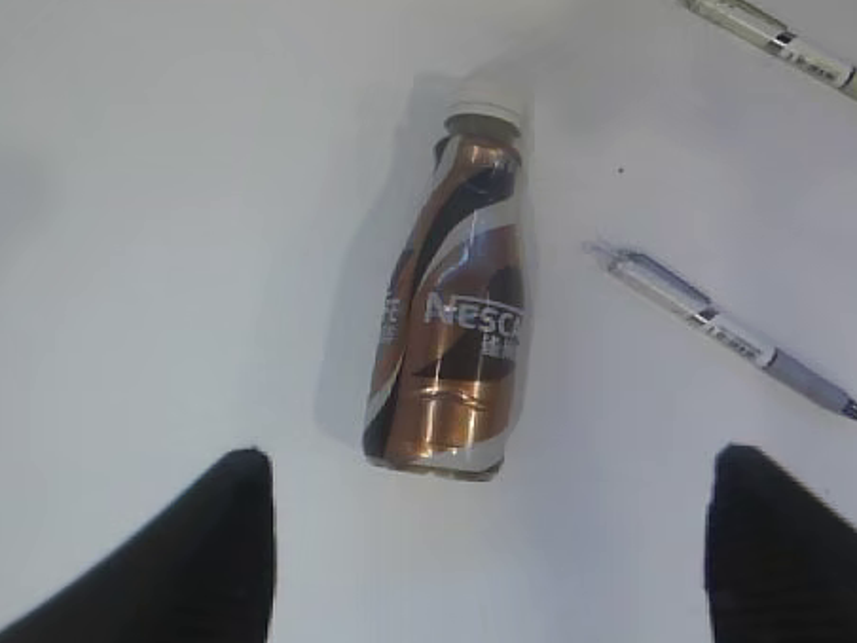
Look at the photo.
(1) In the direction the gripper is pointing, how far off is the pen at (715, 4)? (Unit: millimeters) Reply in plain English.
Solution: The forward distance from the fingertips along the tool axis to the pen at (715, 4) is 354 millimeters.
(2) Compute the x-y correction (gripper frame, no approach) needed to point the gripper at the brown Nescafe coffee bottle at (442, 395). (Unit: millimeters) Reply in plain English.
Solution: The in-plane displacement from the gripper axis to the brown Nescafe coffee bottle at (442, 395) amounts to 16 millimeters to the left and 98 millimeters down.
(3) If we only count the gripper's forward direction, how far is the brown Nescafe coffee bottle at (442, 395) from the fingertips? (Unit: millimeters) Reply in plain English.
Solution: The remaining forward travel before the fingers are even with the brown Nescafe coffee bottle at (442, 395) is 210 millimeters.
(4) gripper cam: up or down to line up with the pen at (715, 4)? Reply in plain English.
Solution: From the wrist cam's viewpoint, getting the tool on the pen at (715, 4) means going up.
